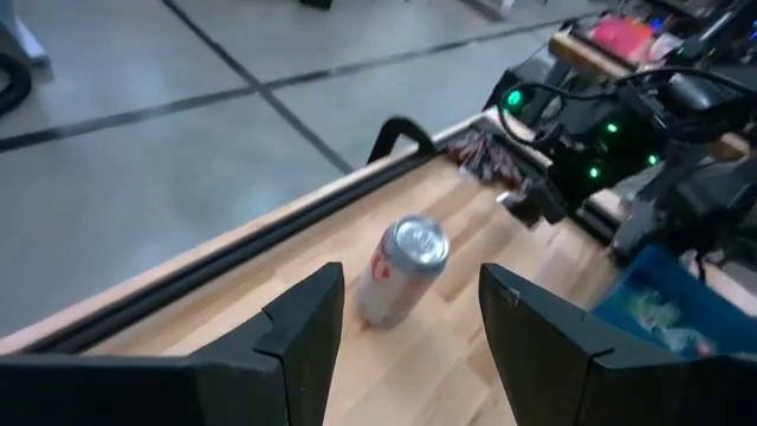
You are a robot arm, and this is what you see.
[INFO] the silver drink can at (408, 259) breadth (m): 0.060
